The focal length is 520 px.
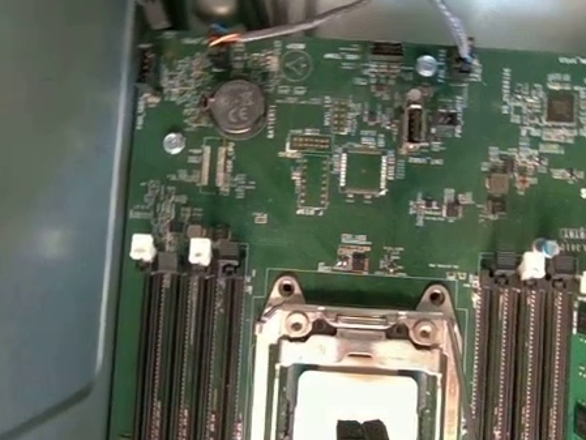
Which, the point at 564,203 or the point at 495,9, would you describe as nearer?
the point at 564,203

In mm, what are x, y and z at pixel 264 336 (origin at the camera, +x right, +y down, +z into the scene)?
(-10, 43, 191)

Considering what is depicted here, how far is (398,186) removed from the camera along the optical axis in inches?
7.59

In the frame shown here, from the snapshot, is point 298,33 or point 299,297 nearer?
point 299,297

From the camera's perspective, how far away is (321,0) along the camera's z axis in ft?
0.709

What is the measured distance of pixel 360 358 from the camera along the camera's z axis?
7.20 inches

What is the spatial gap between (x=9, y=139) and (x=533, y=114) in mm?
174

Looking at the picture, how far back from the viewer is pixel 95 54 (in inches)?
6.87

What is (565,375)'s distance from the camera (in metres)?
0.178

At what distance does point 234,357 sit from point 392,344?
5.8 centimetres

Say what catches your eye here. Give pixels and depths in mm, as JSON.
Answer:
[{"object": "thin silver metal-frame cpu cover", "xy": [358, 325], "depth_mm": 184}, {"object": "dull silver square cpu", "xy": [338, 394], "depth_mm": 181}]

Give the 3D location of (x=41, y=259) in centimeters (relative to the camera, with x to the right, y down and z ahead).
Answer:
(-7.1, 1.1, 15.0)

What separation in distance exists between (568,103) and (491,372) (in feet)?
0.346

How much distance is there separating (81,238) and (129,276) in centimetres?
3.0

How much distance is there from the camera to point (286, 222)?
195mm

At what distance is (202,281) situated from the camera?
0.624 feet

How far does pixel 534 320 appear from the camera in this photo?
0.595ft
